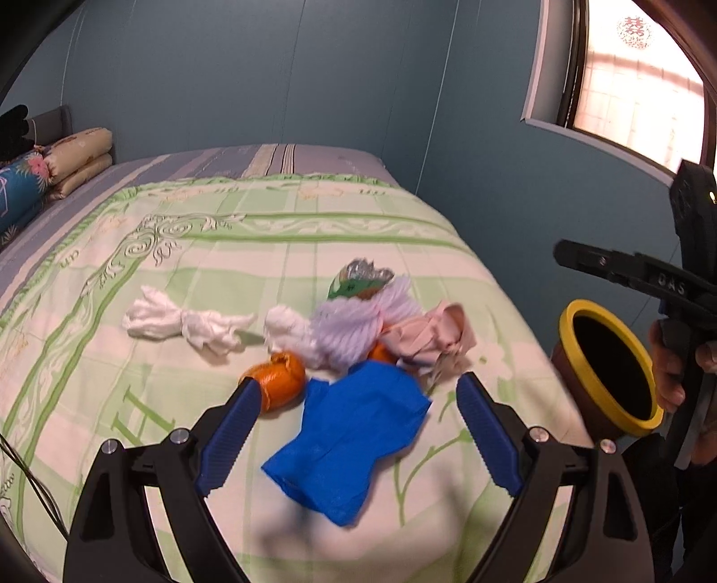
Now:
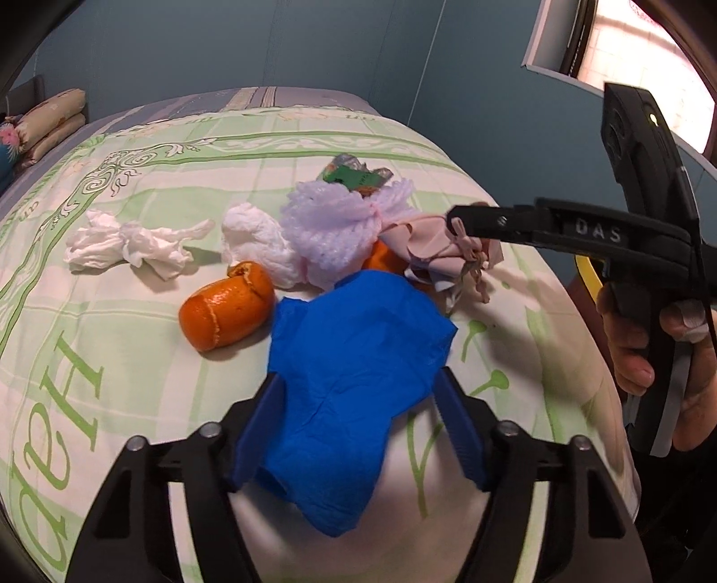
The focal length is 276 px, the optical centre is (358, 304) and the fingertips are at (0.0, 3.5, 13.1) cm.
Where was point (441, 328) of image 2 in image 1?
[418, 402]
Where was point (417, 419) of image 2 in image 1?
[403, 460]
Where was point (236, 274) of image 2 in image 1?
[278, 361]
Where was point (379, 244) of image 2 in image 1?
[379, 342]
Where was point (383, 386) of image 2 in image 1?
[376, 439]
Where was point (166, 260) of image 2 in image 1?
[220, 341]
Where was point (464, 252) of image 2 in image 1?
[440, 346]
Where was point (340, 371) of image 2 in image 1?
[346, 429]
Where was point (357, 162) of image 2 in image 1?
[366, 264]
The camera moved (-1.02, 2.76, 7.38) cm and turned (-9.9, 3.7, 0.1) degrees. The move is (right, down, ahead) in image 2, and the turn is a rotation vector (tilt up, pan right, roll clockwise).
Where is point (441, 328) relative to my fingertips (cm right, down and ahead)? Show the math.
In image 1: (418, 402)
Lens distortion: small
With the camera's turn undone = (418, 402) rotated by (9.9, -3.7, -0.1) degrees = (397, 350)
Shift in x = 397 - 441 = -44 px
Pixels from centre = 397 - 358 = 39 px
Depth = (focal length · move right - pixels from centre · move ahead) / shift = (276 · (-1.02) - 39 · 7.38) / (-44) = (-281.52 - 287.82) / (-44) = -569.34 / (-44) = 12.9 cm
Right of the camera = (x - centre x) · depth / focal length = (441 - 358) · 12.9 / 276 = 3.9 cm
Down from the camera = (y - centre y) · depth / focal length = (328 - 304) · 12.9 / 276 = 1.1 cm
From the fingertips = (right, down, depth) - fingertips = (3.9, 1.1, 12.9) - (0.0, 3.5, 13.1) = (3.9, -2.4, -0.2) cm
Between the fingers? no
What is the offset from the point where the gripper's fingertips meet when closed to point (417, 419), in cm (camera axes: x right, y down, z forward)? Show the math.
In image 1: (403, 460)
Lens distortion: large, but it mostly cancels out here
With the camera's turn undone = (403, 460) rotated by (9.9, -3.7, -0.1) degrees = (382, 401)
Shift in x = 382 - 417 = -35 px
Pixels from centre = 382 - 358 = 24 px
Depth = (focal length · move right - pixels from centre · move ahead) / shift = (276 · (-1.02) - 24 · 7.38) / (-35) = (-281.52 - 177.12) / (-35) = -458.64 / (-35) = 13.1 cm
Right of the camera ≈ 3.0 cm
Down from the camera ≈ 5.9 cm
From the fingertips = (right, down, depth) - fingertips = (3.0, 5.9, 13.1) - (0.0, 3.5, 13.1) = (3.0, 2.4, 0.0) cm
Between the fingers? no
